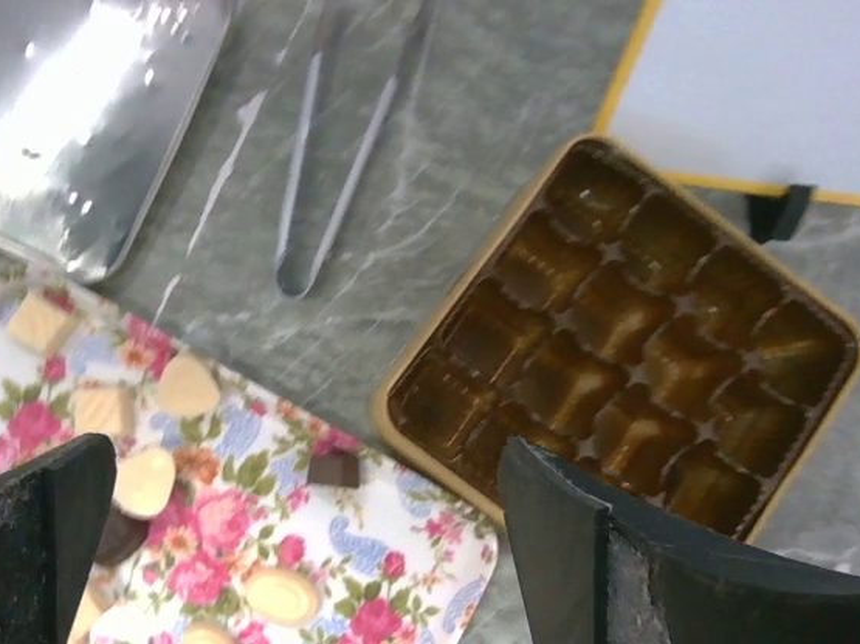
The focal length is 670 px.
Estimate how far the chocolate at (335, 465) sits to the left or right of the gripper tips. In cm, please. Tell me briefly. Close to 0.7 cm to the right.
